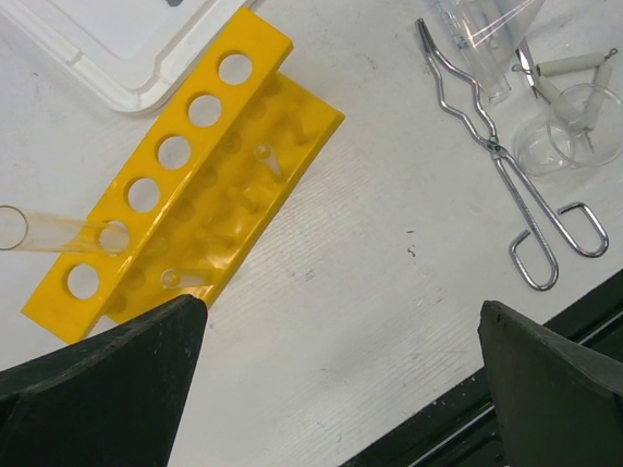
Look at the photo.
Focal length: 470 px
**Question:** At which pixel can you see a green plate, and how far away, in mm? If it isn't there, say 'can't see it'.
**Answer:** can't see it

